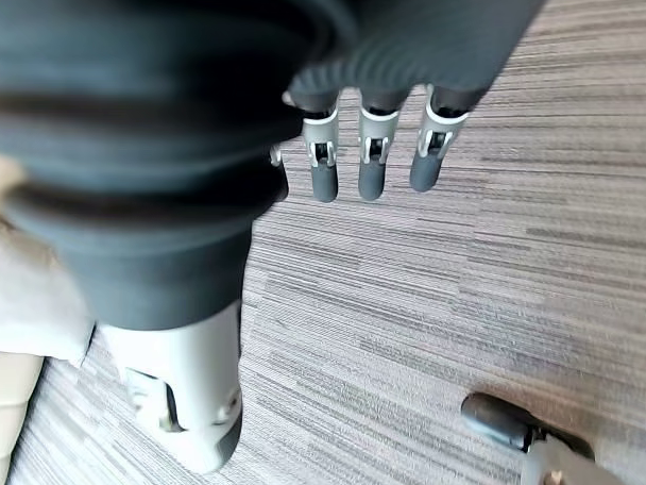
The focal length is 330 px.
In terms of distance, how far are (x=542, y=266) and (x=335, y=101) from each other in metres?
0.559

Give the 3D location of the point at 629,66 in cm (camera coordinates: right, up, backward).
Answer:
(49.3, 28.2, -57.4)

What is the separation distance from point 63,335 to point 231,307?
52.03 inches

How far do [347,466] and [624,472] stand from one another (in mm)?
412

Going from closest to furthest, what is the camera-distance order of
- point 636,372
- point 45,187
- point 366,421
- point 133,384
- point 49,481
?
point 45,187
point 133,384
point 636,372
point 366,421
point 49,481

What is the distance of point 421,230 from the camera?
0.666 meters

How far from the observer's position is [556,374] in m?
0.519

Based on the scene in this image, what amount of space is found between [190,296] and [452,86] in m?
0.090

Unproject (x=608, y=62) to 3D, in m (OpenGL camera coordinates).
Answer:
(0.470, 0.296, -0.590)

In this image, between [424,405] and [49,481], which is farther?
[49,481]

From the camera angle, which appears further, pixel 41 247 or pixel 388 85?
pixel 41 247

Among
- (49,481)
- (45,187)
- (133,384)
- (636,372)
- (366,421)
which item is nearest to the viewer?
(45,187)

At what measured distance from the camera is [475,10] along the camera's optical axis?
0.237 feet

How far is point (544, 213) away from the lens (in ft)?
1.910

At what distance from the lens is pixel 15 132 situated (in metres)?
0.047

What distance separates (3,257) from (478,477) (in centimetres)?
131.4

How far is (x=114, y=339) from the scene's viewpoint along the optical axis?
6.8 cm

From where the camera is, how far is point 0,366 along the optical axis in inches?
41.22

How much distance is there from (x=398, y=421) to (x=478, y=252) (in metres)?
0.332

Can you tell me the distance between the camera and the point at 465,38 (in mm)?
80

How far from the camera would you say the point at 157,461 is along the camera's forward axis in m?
0.805

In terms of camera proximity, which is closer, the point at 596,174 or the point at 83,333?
the point at 596,174

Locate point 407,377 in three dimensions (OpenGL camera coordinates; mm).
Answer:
(153, -245, -604)
